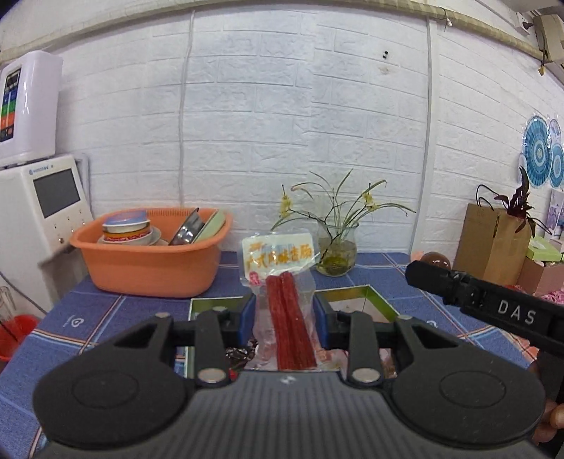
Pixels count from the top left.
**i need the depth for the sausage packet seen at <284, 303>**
approximately 15.9 centimeters

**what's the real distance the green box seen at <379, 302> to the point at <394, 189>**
approximately 41.7 centimeters

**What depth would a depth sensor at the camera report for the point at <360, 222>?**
approximately 71.3 centimeters

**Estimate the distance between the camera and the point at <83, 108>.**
approximately 49.9 centimeters

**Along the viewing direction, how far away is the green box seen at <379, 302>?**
approximately 38.2 centimeters

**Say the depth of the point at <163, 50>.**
approximately 49.1 centimeters

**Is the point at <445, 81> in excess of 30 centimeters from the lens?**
yes

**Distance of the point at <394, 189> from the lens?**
approximately 69.2 centimeters

